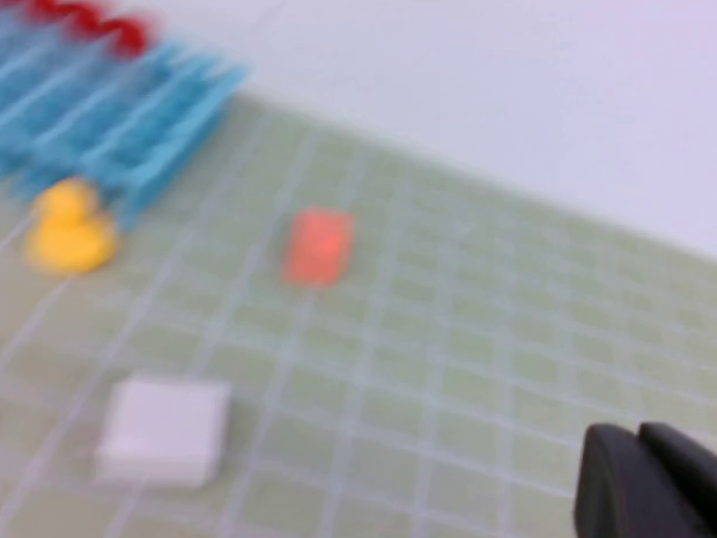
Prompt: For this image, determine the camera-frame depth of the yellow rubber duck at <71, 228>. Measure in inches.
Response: Roughly 17.3 inches.

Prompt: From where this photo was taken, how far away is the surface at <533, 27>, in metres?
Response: Roughly 0.610 metres.

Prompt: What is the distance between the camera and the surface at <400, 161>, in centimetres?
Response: Roughly 67.4 centimetres.

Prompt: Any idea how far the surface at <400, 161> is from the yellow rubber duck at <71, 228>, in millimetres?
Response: Roughly 332 millimetres.

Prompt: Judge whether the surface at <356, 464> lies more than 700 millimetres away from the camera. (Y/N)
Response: N.

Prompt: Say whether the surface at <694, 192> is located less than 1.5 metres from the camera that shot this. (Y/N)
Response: Y.

